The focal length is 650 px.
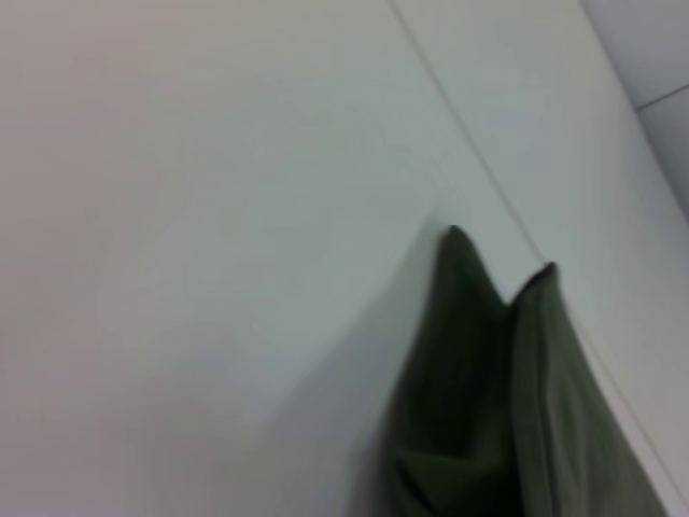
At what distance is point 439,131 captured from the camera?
364mm

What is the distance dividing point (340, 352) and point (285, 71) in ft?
0.370

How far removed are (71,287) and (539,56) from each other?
0.541m

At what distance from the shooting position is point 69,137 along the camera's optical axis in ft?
0.537

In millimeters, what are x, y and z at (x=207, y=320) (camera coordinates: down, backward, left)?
(16, -179, 35)

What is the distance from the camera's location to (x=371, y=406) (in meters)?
0.223

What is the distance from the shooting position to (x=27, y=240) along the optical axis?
0.474 feet

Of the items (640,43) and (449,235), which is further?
(640,43)

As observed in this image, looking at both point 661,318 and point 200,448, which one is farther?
point 661,318

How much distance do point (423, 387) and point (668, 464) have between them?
0.316 m

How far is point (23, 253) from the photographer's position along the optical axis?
14.3cm

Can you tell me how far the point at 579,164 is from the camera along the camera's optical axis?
1.914ft

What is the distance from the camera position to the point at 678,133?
2.812 ft

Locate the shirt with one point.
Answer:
(484,366)

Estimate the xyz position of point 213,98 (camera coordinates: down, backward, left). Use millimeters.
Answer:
(-54, -216, 40)

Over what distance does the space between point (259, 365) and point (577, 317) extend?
1.002 ft

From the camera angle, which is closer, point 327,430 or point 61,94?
point 61,94

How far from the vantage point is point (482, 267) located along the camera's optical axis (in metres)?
0.321
